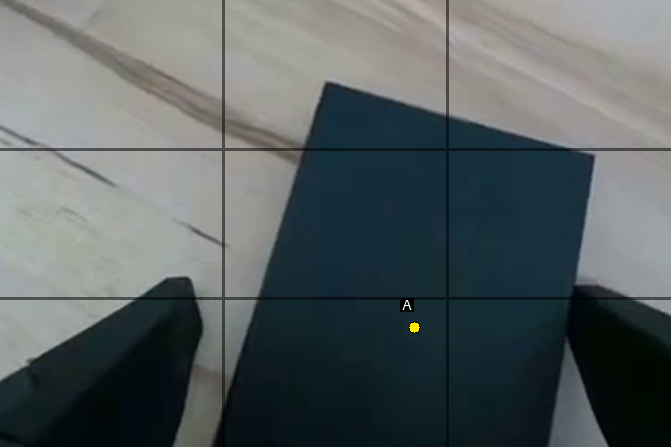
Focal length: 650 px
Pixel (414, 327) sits 0.6 inches from the gripper's fingertips.
